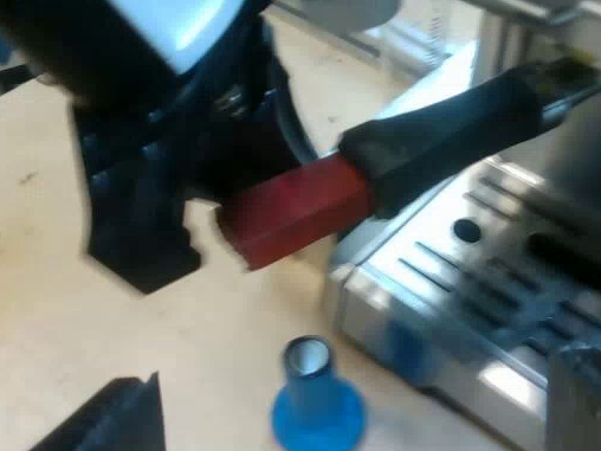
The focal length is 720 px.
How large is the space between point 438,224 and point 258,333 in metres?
0.12

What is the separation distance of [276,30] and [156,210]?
0.48 metres

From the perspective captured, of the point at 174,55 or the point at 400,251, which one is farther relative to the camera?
the point at 400,251

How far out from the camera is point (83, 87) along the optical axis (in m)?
0.19

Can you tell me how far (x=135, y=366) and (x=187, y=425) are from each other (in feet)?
0.17

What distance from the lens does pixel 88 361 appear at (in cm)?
42.5

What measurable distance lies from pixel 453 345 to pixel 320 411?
73 mm

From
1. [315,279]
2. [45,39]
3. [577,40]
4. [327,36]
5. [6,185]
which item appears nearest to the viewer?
[45,39]

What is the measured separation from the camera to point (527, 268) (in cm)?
37.4

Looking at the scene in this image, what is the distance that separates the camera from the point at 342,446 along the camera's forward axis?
36.2cm

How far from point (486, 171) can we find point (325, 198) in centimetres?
20.6

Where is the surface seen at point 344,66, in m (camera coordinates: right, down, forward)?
(0.037, -0.130, 0.598)

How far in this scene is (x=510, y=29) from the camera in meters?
0.36

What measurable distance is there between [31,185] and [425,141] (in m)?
0.35

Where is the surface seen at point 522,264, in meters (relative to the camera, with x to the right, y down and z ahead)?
(0.117, 0.021, 0.376)

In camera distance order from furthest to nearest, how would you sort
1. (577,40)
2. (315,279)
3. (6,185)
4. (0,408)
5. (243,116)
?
(6,185) > (315,279) > (0,408) > (243,116) > (577,40)

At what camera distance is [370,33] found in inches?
22.65

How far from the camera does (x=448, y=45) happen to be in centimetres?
51.4

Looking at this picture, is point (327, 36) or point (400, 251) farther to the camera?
point (327, 36)

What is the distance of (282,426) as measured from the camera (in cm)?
37.0

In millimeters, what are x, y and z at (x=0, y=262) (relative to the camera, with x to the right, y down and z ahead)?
(-193, 24, 482)

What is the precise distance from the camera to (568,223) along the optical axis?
0.39m

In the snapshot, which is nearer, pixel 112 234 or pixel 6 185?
pixel 112 234
